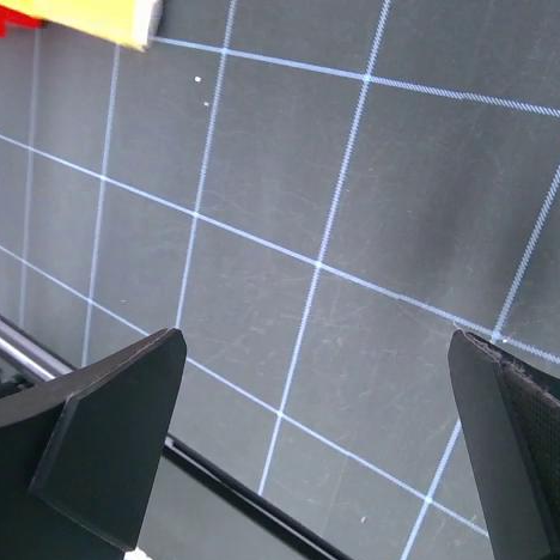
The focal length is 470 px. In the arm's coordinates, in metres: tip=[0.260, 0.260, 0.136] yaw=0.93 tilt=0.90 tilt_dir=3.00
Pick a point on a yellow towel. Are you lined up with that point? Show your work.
Yellow towel: at (127, 23)
Spot straight below the gripper: (433, 297)
Offset right in the picture ~ -0.202 m
Offset up in the picture ~ 0.171 m
Picture right, in the arm's axes = (cos(yaw), sin(yaw)) = (cos(0.93), sin(0.93)) = (0.598, 0.802)
Picture up, in the arm's axes = (-sin(yaw), cos(yaw)) = (-0.802, 0.598)
Move = offset right * picture right + offset up * picture up = -0.202 * (0.598, 0.802) + 0.171 * (-0.802, 0.598) = (-0.258, -0.060) m
Target = tip + move = (0.260, 0.260) + (-0.258, -0.060) = (0.002, 0.200) m
Length of the move = sqrt((-0.258)**2 + (-0.060)**2) = 0.265 m
Lined up (within 0.02 m)? 0.265 >= 0.02, so no
